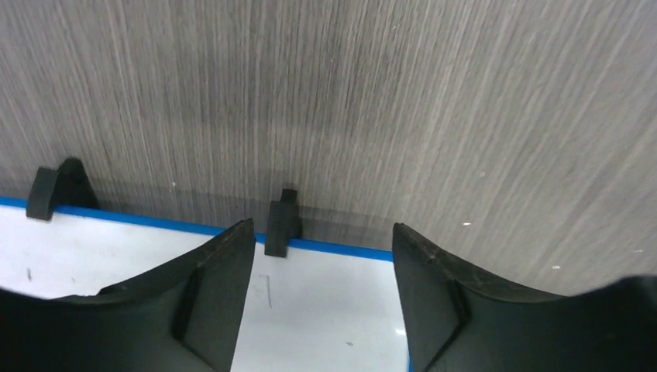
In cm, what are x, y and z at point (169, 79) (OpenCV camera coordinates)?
(-8.4, -5.7, 17.5)

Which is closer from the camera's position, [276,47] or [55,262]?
[276,47]

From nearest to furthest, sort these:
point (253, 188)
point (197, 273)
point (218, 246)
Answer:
point (197, 273)
point (218, 246)
point (253, 188)

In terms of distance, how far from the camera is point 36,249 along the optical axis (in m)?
0.215

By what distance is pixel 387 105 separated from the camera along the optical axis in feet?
0.561

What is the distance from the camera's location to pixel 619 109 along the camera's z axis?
16.0cm

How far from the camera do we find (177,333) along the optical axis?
0.240 ft

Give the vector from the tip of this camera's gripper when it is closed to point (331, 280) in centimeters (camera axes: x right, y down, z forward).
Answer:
(0.4, 4.0, 6.3)

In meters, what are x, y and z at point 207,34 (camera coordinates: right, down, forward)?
(-0.058, -0.074, 0.160)

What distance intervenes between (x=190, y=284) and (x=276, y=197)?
0.433ft

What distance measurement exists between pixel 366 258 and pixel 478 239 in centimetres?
7.5

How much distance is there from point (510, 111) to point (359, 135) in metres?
0.077

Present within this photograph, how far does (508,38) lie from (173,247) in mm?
212

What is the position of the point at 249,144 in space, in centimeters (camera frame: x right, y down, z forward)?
(-4.5, -2.5, 19.2)

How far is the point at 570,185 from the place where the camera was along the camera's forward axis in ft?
0.610

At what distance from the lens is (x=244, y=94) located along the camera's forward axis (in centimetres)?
17.5

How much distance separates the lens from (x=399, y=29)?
0.151 m

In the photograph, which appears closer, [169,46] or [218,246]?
[218,246]

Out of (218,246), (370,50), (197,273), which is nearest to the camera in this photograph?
(197,273)

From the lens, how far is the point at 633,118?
0.162m

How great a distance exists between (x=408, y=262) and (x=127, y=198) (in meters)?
0.196

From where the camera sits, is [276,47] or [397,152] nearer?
[276,47]

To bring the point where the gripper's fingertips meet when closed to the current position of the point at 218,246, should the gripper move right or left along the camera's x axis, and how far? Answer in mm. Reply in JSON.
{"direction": "left", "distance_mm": 33}

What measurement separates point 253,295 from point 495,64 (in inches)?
7.63

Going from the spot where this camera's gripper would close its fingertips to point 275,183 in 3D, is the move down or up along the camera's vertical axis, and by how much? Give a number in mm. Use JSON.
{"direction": "up", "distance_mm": 21}

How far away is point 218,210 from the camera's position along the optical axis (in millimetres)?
223

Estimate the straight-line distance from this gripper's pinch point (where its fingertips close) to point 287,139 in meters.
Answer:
0.063
